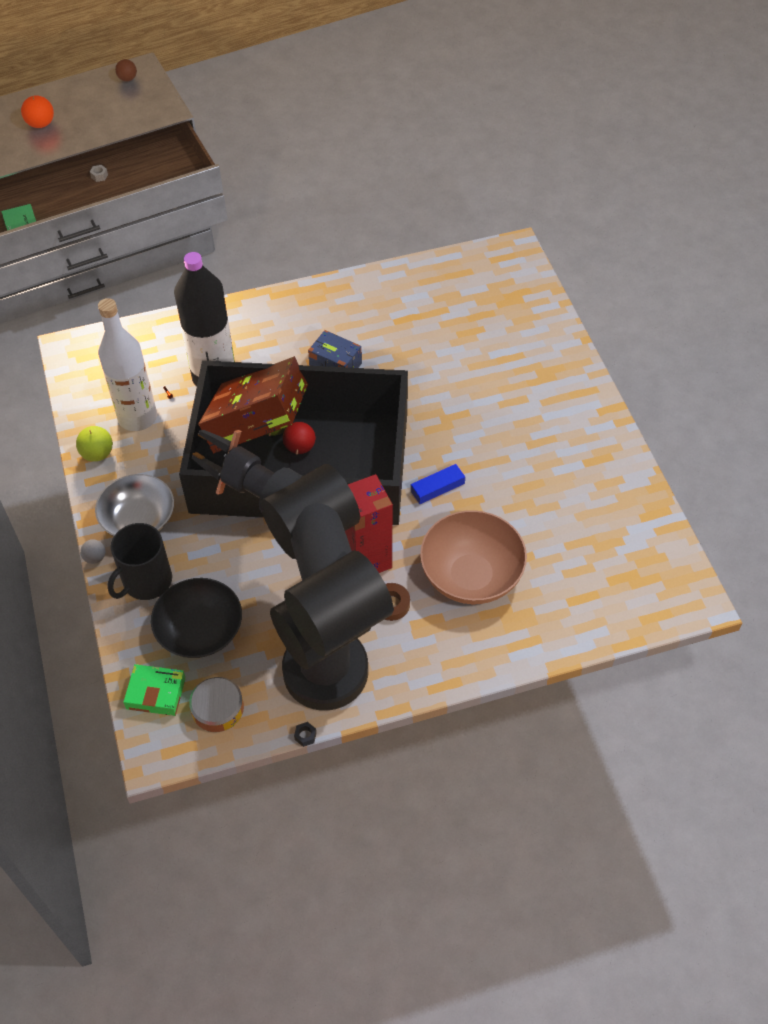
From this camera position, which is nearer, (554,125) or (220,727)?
(220,727)

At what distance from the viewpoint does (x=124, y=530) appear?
2.071m

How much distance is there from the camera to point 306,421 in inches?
91.74

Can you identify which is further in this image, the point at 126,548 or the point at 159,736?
the point at 126,548

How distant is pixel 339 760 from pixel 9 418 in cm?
132.2

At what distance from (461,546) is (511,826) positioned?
786 millimetres

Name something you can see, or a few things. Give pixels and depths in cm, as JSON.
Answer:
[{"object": "bowl", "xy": [134, 503], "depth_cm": 222.5}, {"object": "bottle", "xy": [202, 315], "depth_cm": 220.0}]

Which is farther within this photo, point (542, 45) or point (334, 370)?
point (542, 45)

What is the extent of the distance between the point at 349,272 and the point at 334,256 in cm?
108.4

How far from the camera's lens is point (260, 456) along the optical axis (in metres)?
2.284

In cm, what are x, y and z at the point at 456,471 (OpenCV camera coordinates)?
(13.2, -7.4, 223.6)

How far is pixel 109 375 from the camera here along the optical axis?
2198 millimetres

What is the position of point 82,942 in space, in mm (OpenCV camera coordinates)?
(-596, 851, 2431)

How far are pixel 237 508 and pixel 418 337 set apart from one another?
1.776 ft

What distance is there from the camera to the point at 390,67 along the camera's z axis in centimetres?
410.5

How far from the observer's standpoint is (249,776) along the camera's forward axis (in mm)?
2704

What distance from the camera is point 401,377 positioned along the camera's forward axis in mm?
2237

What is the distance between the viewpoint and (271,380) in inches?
85.29
